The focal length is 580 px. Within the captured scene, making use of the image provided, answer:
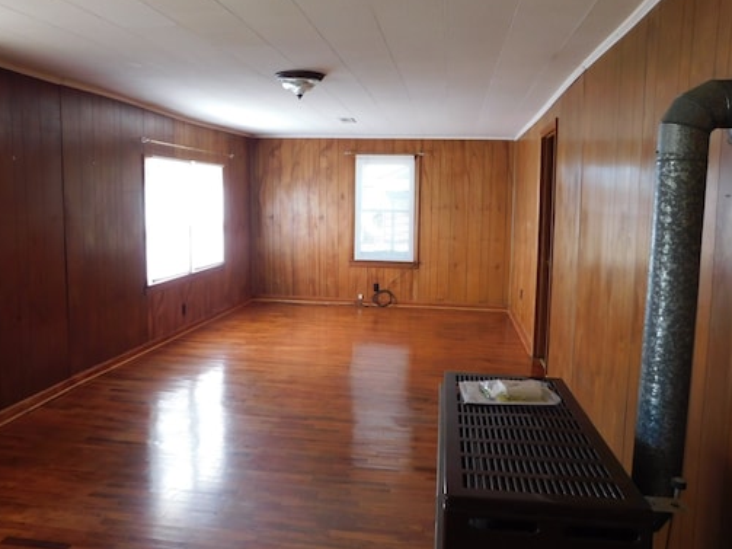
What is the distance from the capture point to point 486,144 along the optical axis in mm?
7521

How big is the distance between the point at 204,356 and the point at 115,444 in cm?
190

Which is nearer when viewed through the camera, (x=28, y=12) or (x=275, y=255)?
(x=28, y=12)

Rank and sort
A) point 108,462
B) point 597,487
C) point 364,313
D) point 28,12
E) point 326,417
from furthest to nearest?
1. point 364,313
2. point 326,417
3. point 108,462
4. point 28,12
5. point 597,487

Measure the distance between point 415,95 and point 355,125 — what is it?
2.19 meters

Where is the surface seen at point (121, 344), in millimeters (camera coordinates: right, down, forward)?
(-2116, 603, 4901)

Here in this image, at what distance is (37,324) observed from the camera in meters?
3.85

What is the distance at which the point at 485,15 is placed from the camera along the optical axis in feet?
8.08

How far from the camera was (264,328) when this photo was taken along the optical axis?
635 centimetres

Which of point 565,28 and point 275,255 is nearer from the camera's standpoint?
point 565,28

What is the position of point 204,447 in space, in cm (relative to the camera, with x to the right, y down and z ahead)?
(-93, 99, 328)

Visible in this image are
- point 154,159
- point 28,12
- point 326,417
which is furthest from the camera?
point 154,159

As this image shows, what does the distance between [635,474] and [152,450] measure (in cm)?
261

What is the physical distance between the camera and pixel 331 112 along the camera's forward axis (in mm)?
5516

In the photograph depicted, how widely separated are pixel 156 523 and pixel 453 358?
3223 mm

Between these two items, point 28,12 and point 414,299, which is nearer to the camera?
point 28,12

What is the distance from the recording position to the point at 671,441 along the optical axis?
143cm

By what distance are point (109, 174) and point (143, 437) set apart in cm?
229

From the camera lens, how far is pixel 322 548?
2385mm

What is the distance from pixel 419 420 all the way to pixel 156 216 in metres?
3.22

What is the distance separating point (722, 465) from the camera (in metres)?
1.60

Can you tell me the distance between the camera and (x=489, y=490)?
123 centimetres

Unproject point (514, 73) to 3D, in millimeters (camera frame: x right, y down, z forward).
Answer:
(930, -1264, 3642)
